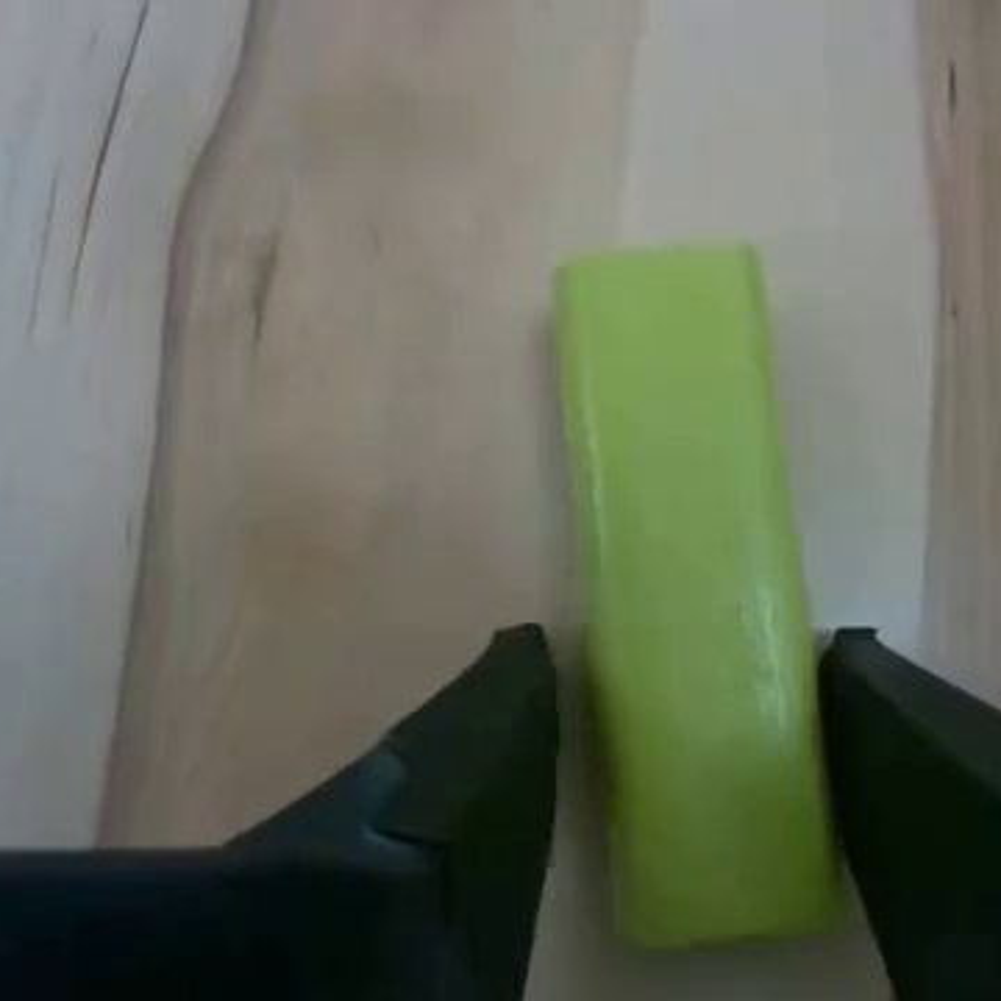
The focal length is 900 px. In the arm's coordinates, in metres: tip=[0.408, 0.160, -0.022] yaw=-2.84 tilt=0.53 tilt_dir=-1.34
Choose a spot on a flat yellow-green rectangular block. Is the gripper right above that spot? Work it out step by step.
Flat yellow-green rectangular block: at (682, 693)
Where the gripper would land: (691, 666)
Error right in the image ≈ -0.004 m
Error up in the image ≈ -0.003 m
Image right, in the arm's axes = (cos(yaw), sin(yaw)) = (cos(-2.84), sin(-2.84)) = (-0.955, -0.297)
Image up, in the arm's axes = (-sin(yaw), cos(yaw)) = (0.297, -0.955)
Move = error right × image right + error up × image up = -0.004 × (-0.955, -0.297) + (-0.003) × (0.297, -0.955) = (0.003, 0.004) m
Goal = tip + move = (0.408, 0.160) + (0.003, 0.004) = (0.411, 0.164) m
Distance to move = √(0.003² + 0.004²) = 0.005 m
Lined up (within 0.02 m)? 0.005 < 0.02, so yes
